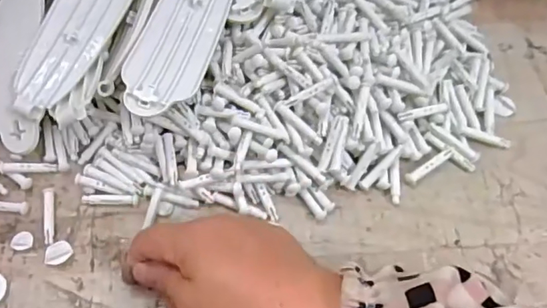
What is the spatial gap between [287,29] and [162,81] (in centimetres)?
9.9

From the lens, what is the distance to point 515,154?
0.39 metres

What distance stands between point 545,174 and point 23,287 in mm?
361

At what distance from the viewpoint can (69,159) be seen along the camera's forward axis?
369 mm

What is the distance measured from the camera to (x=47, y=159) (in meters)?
0.37

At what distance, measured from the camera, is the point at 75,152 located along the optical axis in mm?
369

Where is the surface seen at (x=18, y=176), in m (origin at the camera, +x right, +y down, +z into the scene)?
(-0.183, 0.016, 0.358)

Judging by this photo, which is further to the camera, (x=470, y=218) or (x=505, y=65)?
(x=505, y=65)

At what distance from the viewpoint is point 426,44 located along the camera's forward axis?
40.1 cm

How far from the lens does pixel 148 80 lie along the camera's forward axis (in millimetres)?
338

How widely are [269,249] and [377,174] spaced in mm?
127

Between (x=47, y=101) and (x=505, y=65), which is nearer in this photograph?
(x=47, y=101)

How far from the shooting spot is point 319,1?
0.39 m

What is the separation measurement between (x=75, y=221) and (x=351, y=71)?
219 mm

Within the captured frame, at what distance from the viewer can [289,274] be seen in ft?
0.84

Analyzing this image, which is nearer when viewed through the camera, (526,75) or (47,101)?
(47,101)

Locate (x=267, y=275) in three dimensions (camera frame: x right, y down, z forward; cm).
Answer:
(-0.3, 5.8, 25.3)

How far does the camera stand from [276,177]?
0.35m

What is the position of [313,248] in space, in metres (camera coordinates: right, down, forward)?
(0.025, 0.062, 0.349)

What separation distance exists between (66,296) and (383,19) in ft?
0.97

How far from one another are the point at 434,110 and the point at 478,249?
9.7cm
